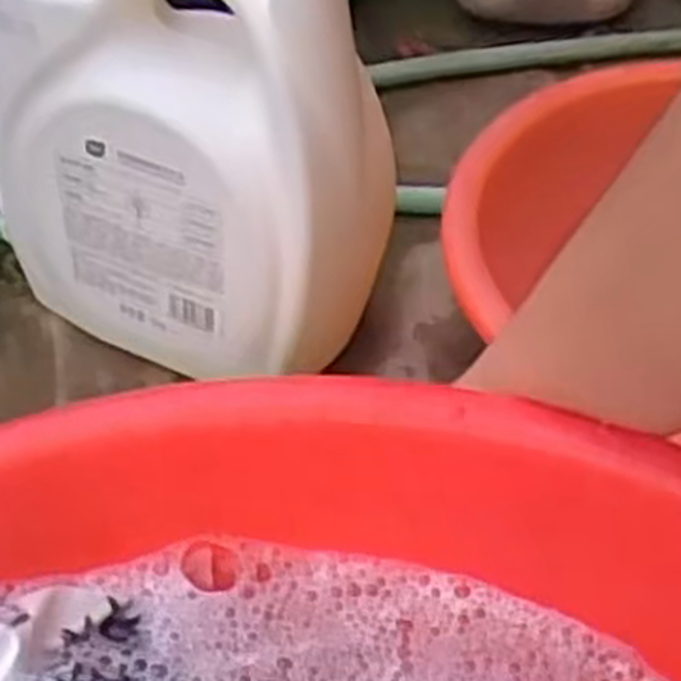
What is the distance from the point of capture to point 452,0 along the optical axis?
1.05m

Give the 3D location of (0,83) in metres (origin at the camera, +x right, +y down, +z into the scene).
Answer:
(-0.201, -0.152, 0.703)

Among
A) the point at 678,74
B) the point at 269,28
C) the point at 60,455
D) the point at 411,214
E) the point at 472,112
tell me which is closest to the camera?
the point at 60,455

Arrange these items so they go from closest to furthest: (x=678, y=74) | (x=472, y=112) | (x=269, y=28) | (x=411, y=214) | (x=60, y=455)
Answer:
1. (x=60, y=455)
2. (x=269, y=28)
3. (x=678, y=74)
4. (x=411, y=214)
5. (x=472, y=112)

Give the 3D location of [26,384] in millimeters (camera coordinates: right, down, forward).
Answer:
(-197, 28, 730)

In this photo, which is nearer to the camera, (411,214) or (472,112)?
(411,214)

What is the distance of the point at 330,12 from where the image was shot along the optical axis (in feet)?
1.98

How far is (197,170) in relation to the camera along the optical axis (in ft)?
2.10

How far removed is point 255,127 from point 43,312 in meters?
0.25

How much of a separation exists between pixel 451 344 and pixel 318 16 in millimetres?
250

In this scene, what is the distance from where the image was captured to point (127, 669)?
45.3 centimetres

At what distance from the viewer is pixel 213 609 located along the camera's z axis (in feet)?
1.57

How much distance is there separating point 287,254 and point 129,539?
251 mm

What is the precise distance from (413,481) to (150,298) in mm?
297

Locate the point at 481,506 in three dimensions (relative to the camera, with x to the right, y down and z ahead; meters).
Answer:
(0.060, 0.070, 0.477)

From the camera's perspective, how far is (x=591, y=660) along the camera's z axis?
1.584 feet

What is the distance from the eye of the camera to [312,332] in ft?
2.37

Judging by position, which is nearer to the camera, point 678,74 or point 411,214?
point 678,74

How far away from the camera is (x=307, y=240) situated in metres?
0.69

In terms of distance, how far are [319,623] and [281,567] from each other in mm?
31

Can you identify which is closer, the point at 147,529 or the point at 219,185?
the point at 147,529

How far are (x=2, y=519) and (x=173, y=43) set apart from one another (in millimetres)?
317

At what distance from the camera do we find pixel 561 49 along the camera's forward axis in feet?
3.35
